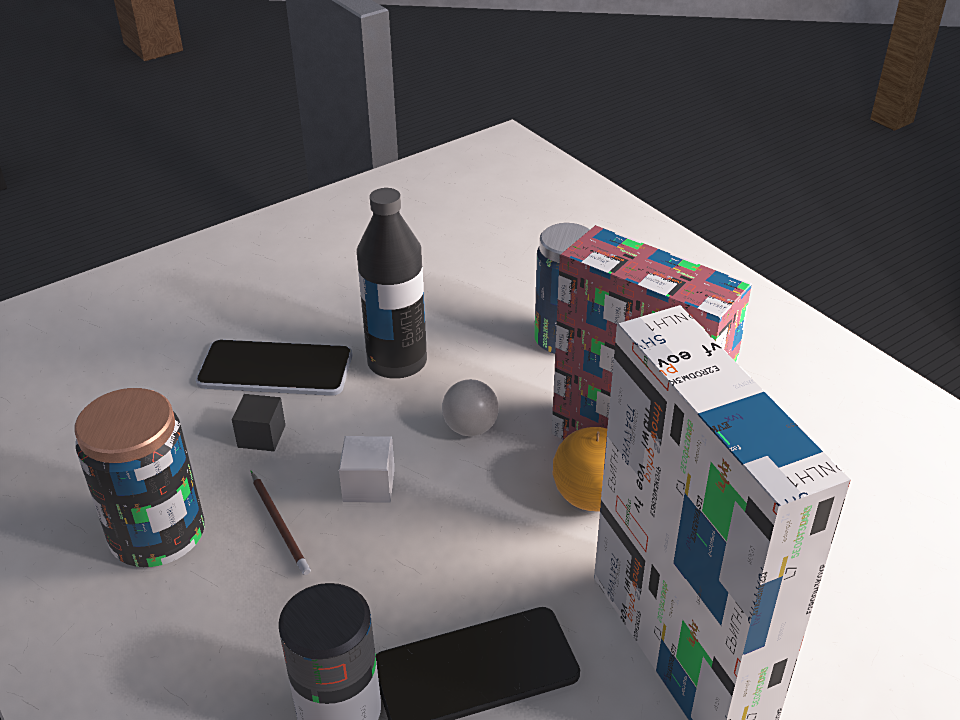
1. What depth does the camera see the bottle at (391, 290) at?
1. 609 mm
2. 1097 mm
3. 1978 mm
2
2. Distance from the block at (367, 469) to the phone at (275, 367)?
1. 224 mm
2. 326 mm
1
3. Measure the bottle at (391, 290) to the surface at (621, 530), straight line.
1. 1745 mm
2. 796 mm
3. 3827 mm
4. 363 mm
4
